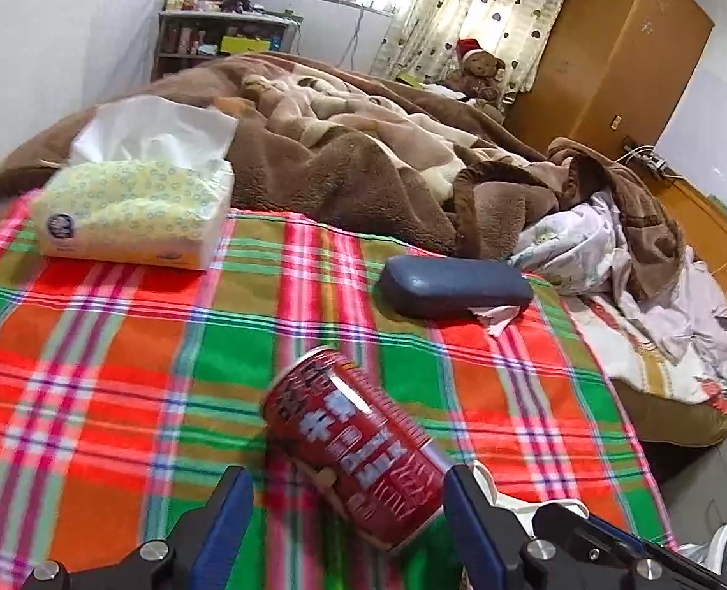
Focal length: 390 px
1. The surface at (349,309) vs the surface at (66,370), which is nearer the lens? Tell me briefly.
The surface at (66,370), by the look of it.
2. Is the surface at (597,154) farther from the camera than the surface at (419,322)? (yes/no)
Yes.
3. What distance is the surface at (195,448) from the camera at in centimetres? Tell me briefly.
Somewhere near 15.7 cm.
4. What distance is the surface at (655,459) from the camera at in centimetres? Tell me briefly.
Estimated at 96.5 cm.
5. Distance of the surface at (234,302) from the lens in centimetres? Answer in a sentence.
The camera is 23.8 cm from the surface at (234,302).
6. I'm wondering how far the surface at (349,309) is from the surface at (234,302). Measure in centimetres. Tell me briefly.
7.6 cm
